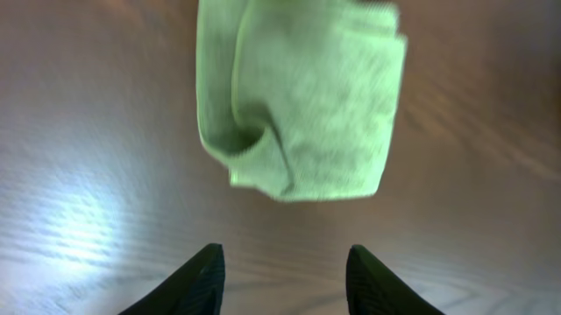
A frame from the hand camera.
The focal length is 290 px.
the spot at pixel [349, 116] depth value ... 23.6 centimeters
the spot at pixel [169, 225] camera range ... 22.3 centimeters
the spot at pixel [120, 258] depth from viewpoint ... 21.4 centimeters
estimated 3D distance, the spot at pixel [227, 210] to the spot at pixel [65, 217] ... 11.3 centimeters
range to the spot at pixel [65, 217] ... 19.6 centimeters
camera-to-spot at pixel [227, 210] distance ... 23.8 centimeters
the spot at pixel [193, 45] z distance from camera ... 20.3 centimeters
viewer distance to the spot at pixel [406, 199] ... 30.9 centimeters
